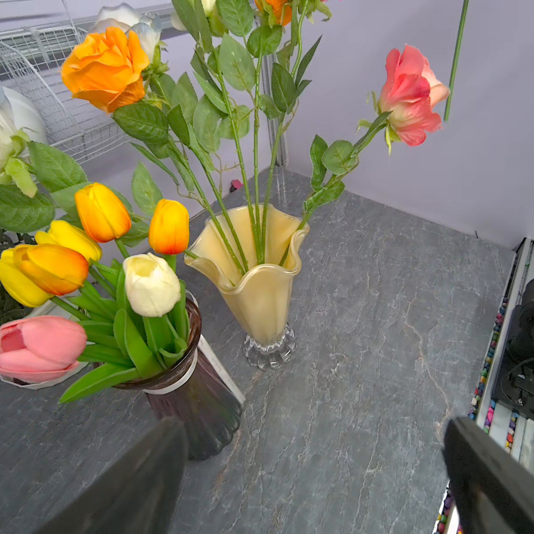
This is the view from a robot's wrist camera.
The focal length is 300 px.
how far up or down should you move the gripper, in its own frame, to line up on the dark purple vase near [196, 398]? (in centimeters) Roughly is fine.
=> Down by 19 centimeters.
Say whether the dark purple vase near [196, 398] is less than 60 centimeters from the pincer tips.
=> Yes.
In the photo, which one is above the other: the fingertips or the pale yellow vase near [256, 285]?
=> The pale yellow vase near [256, 285].
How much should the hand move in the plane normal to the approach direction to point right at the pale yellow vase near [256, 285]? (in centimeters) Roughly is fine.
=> Left by 6 centimeters, then down by 9 centimeters.
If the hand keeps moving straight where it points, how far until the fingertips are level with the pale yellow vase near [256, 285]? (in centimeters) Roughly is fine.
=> 23 centimeters.
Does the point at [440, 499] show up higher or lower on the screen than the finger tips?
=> Lower.
